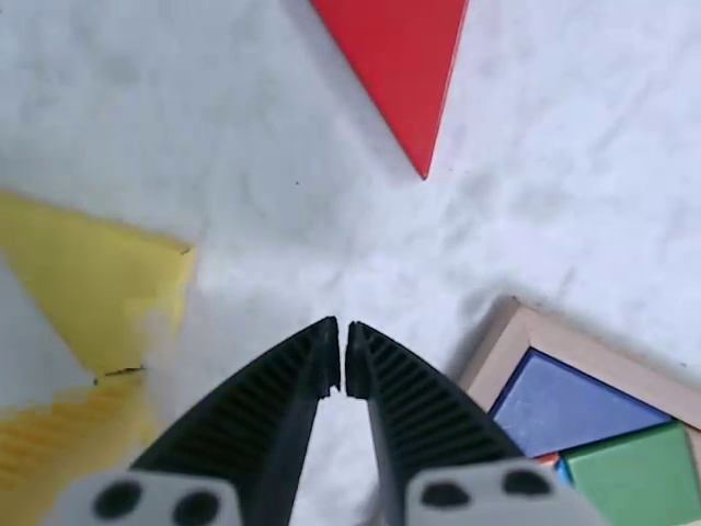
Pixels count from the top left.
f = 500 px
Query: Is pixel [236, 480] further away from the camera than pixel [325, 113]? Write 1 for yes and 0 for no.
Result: 0
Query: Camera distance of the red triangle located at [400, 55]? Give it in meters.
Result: approx. 0.132 metres
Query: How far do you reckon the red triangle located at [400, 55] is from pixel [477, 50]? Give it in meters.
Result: approx. 0.021 metres
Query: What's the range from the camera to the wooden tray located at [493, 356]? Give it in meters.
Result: approx. 0.144 metres
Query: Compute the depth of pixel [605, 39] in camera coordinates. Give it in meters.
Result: approx. 0.131 metres
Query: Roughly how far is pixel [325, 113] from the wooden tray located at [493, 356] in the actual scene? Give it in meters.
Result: approx. 0.085 metres
